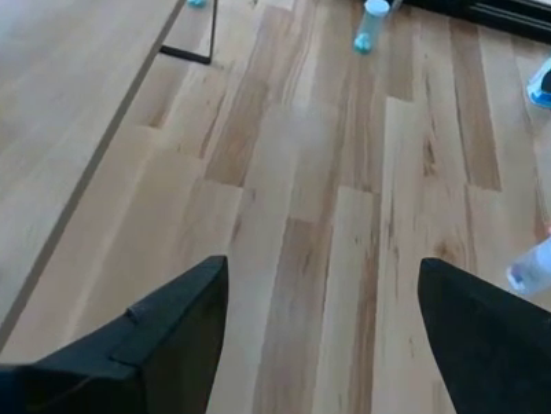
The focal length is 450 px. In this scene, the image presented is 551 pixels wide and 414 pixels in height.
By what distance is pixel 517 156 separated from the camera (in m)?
0.496

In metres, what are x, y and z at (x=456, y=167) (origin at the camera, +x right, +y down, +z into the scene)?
(0.196, -0.043, 0.471)

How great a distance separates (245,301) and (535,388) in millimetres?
302

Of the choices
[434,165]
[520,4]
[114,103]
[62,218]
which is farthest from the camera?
[520,4]

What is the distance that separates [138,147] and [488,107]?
0.412 meters

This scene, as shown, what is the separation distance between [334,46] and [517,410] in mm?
532

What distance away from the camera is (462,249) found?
1.365 ft

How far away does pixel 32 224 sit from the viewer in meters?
0.205

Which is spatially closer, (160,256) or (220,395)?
(220,395)

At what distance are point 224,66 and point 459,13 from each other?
0.365 m

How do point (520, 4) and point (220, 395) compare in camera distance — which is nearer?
point (220, 395)

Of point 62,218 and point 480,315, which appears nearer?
point 480,315

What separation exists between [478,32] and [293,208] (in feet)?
1.398

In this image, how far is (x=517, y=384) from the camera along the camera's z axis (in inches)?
2.68

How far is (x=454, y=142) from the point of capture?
1.613ft

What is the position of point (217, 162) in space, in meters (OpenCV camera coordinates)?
(-0.054, -0.042, 0.423)

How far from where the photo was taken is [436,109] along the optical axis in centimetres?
51.6

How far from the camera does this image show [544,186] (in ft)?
1.568

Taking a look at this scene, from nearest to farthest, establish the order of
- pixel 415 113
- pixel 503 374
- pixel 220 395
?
pixel 503 374 < pixel 220 395 < pixel 415 113

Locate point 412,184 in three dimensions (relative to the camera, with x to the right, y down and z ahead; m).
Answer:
(0.140, -0.022, 0.448)

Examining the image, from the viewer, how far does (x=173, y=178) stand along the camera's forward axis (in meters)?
0.406

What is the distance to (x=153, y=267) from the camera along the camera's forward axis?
35.9 cm

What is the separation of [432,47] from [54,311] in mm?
532
